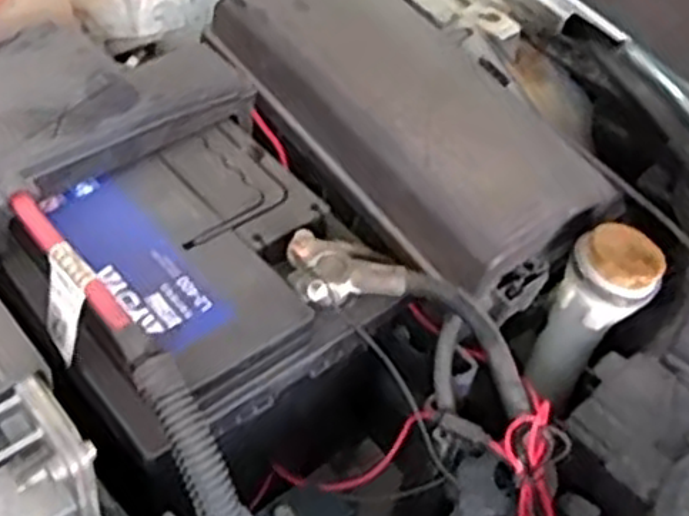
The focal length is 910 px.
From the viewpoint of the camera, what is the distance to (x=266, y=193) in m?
0.496

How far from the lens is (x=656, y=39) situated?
2.321m

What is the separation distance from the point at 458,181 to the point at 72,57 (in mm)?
233

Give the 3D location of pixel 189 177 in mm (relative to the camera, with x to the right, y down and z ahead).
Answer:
(-87, -45, 498)

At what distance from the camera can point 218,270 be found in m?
0.453

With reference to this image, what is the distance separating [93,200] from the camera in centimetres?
47.5

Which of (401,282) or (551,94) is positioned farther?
(551,94)

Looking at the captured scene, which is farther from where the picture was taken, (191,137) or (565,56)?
(565,56)

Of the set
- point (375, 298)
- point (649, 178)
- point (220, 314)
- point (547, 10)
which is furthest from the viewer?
point (547, 10)

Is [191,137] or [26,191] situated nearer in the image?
[26,191]

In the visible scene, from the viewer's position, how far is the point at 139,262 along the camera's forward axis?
45.2 centimetres

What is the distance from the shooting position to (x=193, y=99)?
50.2cm

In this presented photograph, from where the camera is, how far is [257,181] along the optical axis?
1.650 ft

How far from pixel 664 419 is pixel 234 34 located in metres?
0.342

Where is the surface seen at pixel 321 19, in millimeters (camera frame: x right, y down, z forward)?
(-16, -158, 589)

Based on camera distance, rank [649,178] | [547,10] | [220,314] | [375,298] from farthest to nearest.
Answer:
[547,10] > [649,178] > [375,298] > [220,314]

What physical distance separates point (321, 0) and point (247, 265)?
0.747ft

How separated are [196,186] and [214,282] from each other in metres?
0.073

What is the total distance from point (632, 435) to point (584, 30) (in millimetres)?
310

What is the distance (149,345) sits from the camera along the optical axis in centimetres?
38.3

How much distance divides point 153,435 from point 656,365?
0.268 metres

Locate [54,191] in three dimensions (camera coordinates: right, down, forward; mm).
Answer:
(-152, -35, 466)

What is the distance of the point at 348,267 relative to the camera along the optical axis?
46.7cm
